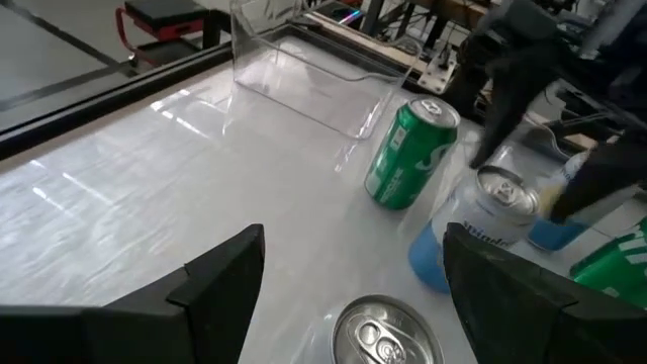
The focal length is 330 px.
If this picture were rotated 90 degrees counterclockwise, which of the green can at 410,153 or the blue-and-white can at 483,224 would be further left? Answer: the green can
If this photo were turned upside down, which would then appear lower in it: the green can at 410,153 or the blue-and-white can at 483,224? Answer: the green can
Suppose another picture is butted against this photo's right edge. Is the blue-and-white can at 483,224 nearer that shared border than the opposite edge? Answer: yes
